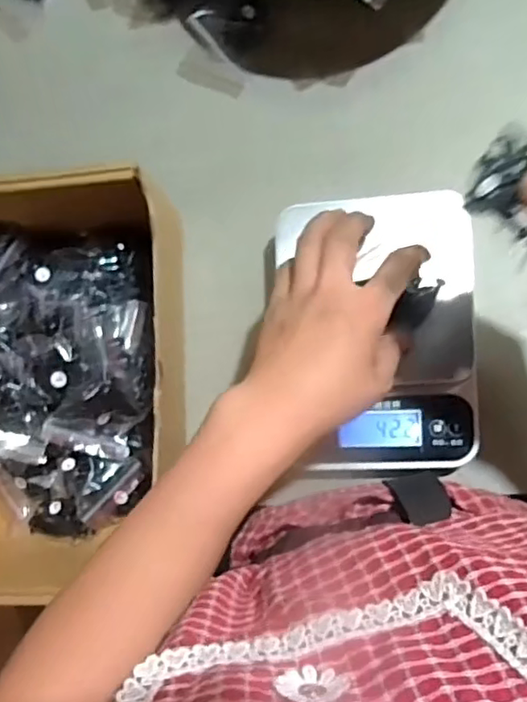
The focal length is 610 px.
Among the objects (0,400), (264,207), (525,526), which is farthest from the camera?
(264,207)

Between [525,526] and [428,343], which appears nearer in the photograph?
[525,526]

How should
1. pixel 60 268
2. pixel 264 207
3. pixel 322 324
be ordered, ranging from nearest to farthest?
pixel 322 324 → pixel 60 268 → pixel 264 207

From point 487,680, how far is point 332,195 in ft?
1.376

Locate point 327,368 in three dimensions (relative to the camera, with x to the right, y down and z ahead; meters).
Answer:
(0.038, 0.011, 0.358)

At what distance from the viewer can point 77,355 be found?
1.440ft

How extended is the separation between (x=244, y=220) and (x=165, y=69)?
139mm

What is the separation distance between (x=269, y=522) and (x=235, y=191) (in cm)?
28.6

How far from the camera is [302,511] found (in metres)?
0.402

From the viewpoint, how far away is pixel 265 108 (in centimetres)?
52.8

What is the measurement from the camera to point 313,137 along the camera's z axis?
0.530 meters

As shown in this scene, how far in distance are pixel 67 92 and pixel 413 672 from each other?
0.537 m

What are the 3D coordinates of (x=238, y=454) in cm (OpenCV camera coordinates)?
(-1.4, 5.9, 34.1)

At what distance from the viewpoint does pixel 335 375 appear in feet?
1.179

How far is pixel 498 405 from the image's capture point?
0.462m

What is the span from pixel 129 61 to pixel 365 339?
0.350 metres

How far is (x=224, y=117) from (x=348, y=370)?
0.278 meters

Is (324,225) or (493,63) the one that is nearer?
(324,225)

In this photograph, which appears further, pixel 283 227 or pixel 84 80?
pixel 84 80

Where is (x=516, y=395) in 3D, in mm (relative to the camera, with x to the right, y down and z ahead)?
(191, 35, 458)

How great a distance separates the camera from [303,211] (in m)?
0.472

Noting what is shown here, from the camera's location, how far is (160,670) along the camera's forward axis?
23.7cm

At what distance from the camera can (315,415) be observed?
1.166 ft
